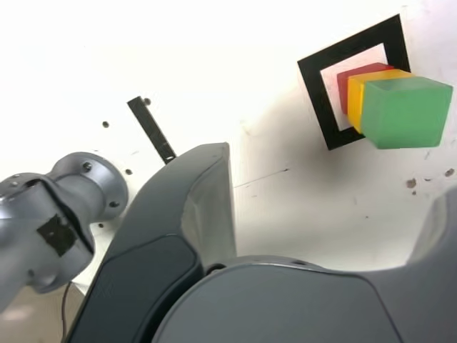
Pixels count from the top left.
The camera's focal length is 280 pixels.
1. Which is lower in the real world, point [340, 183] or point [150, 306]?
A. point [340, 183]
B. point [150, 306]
A
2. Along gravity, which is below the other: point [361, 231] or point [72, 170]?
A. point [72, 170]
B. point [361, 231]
B
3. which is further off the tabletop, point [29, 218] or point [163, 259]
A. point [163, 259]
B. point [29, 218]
A
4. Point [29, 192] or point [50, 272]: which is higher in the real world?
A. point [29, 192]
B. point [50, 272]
B
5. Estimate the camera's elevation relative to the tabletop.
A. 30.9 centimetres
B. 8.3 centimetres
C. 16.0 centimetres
A
